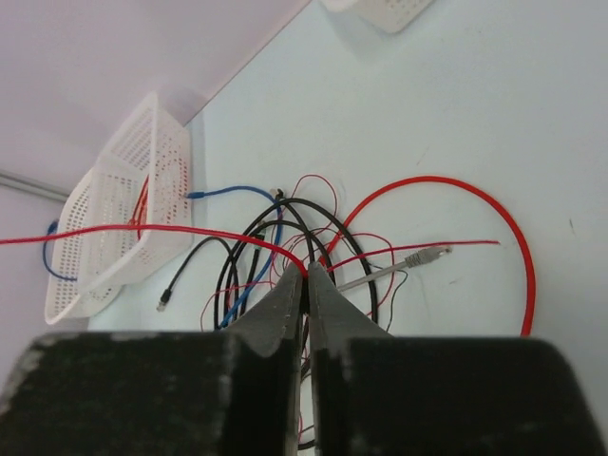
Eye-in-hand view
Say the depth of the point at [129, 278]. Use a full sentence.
Relative to the camera, the point at [129, 278] sits at a depth of 0.675 m.
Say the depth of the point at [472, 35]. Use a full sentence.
Relative to the camera, the point at [472, 35] sits at a depth of 0.399 m.
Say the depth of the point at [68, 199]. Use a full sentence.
Relative to the camera, the point at [68, 199] sits at a depth of 0.956 m.
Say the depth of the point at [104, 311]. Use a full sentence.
Relative to the camera, the point at [104, 311] sits at a depth of 0.822 m.
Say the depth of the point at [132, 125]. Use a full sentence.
Relative to the camera, the point at [132, 125] sits at a depth of 0.770 m.
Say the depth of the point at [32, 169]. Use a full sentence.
Relative to the camera, the point at [32, 169] sits at a depth of 0.888 m.
